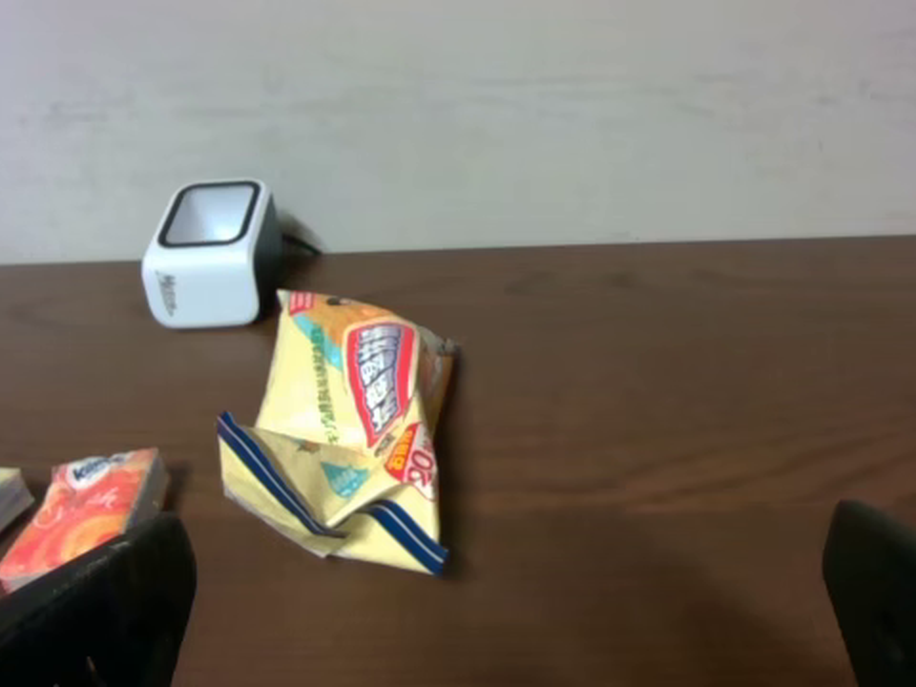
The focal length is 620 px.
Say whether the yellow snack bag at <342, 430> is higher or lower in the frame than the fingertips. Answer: higher
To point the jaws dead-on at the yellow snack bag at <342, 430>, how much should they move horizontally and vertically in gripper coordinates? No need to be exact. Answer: 84 mm to the left, 109 mm down
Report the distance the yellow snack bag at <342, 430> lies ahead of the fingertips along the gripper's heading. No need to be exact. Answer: 207 mm
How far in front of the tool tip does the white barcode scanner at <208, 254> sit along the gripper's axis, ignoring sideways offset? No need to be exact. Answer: 384 mm
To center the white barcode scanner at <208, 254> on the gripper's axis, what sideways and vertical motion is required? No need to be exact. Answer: 224 mm to the left, 65 mm down
